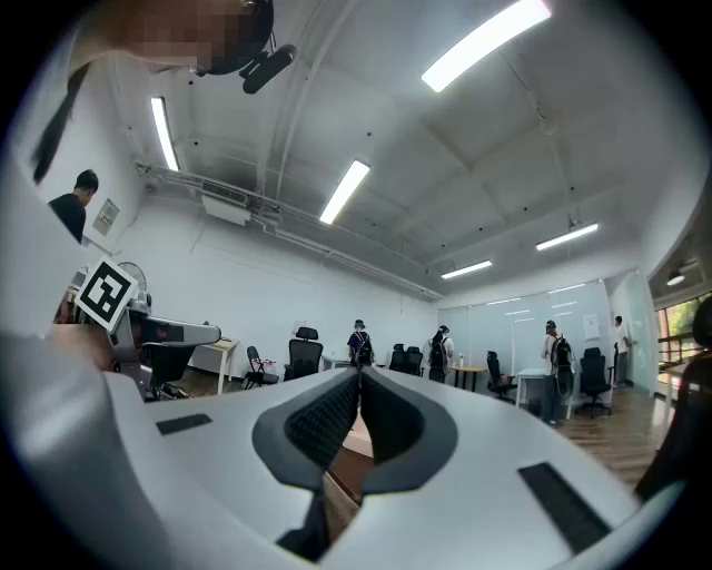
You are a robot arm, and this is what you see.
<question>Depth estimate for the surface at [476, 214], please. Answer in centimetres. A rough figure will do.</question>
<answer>293 cm.</answer>
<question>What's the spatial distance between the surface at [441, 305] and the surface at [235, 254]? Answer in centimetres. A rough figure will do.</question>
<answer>568 cm.</answer>
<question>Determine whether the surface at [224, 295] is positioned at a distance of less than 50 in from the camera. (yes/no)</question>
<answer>No.</answer>
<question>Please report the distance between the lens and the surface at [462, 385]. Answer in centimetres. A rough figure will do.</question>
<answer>339 cm.</answer>
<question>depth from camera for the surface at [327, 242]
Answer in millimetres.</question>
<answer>3880 mm.</answer>
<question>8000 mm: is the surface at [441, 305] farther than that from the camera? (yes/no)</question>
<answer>No.</answer>
